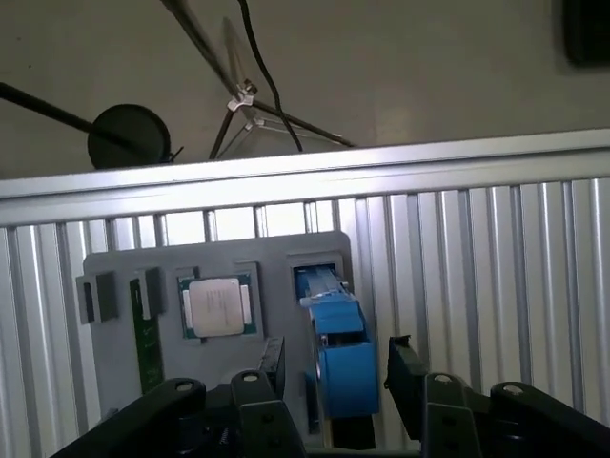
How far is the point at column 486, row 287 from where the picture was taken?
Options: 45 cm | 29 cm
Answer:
29 cm
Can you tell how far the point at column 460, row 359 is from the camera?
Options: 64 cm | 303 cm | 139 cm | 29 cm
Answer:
29 cm
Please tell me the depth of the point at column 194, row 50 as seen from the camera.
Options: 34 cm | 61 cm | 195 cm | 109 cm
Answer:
109 cm
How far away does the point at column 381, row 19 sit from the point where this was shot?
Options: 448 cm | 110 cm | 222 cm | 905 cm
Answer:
110 cm
